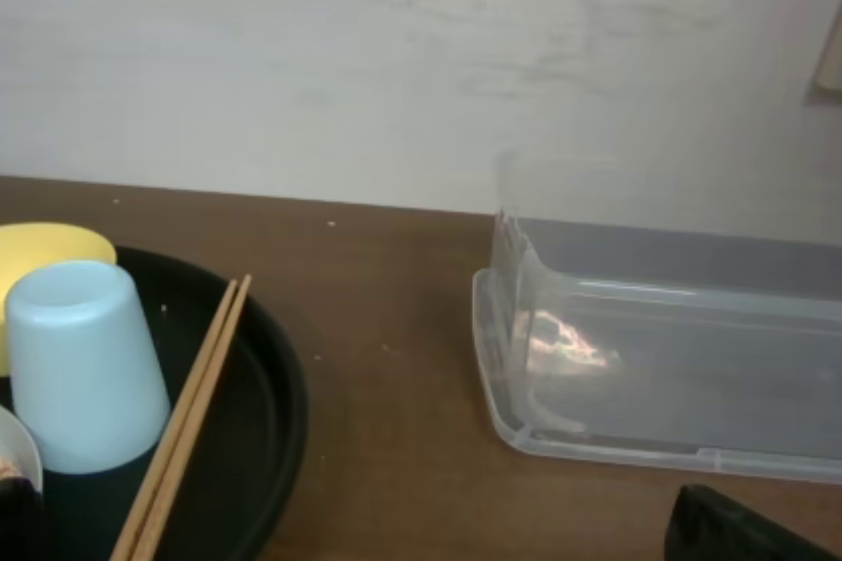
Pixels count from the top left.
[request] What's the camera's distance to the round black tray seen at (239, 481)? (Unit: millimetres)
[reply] 318 millimetres
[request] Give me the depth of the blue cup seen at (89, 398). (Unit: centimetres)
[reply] 30.2 centimetres
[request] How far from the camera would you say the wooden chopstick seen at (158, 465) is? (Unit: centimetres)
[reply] 30.7 centimetres
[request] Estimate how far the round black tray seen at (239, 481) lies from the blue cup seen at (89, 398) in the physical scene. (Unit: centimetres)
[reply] 8.1 centimetres
